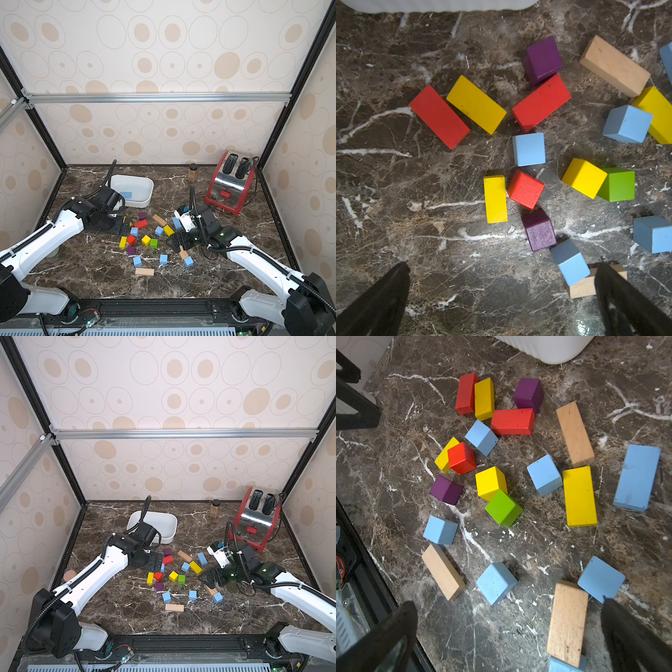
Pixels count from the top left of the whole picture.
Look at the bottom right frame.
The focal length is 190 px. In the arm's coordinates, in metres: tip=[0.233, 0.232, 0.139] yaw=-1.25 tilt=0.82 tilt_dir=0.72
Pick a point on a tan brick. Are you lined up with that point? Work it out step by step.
Tan brick: pixel (567, 623)
Where the gripper would land if it went straight down: (553, 583)
Offset right in the image ~ 0.016 m
Offset up in the image ~ -0.029 m
Image right, in the arm's axes = (cos(yaw), sin(yaw)) = (cos(-1.25), sin(-1.25)) = (0.315, -0.949)
Image up, in the arm's axes = (-sin(yaw), cos(yaw)) = (0.949, 0.315)
Move = offset right * image right + offset up * image up = 0.016 * (0.315, -0.949) + (-0.029) * (0.949, 0.315) = (-0.022, -0.024) m
Target = tip + move = (0.233, 0.232) + (-0.022, -0.024) = (0.211, 0.208) m
Length of the move = sqrt((-0.022)**2 + (-0.024)**2) = 0.033 m
Lined up (within 0.02 m)? 0.033 >= 0.02, so no
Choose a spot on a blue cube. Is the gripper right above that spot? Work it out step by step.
Blue cube: pixel (496, 583)
Where the gripper would land if it went straight down: (553, 583)
Offset right in the image ~ -0.057 m
Offset up in the image ~ 0.000 m
Image right, in the arm's axes = (cos(yaw), sin(yaw)) = (cos(-1.25), sin(-1.25)) = (0.315, -0.949)
Image up, in the arm's axes = (-sin(yaw), cos(yaw)) = (0.949, 0.315)
Move = offset right * image right + offset up * image up = -0.057 * (0.315, -0.949) + 0.000 * (0.949, 0.315) = (-0.018, 0.054) m
Target = tip + move = (0.233, 0.232) + (-0.018, 0.054) = (0.215, 0.286) m
Length of the move = sqrt((-0.018)**2 + 0.054**2) = 0.057 m
Lined up (within 0.02 m)? 0.057 >= 0.02, so no
